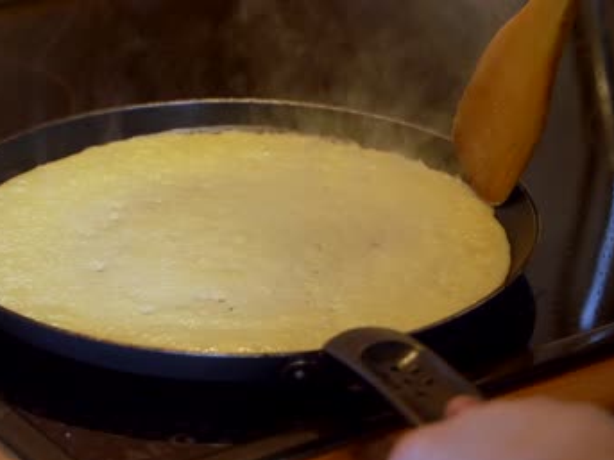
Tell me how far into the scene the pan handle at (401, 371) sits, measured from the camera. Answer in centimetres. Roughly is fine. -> around 64 centimetres
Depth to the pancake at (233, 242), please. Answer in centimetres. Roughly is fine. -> around 80 centimetres
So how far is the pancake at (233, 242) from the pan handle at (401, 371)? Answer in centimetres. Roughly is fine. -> around 17 centimetres
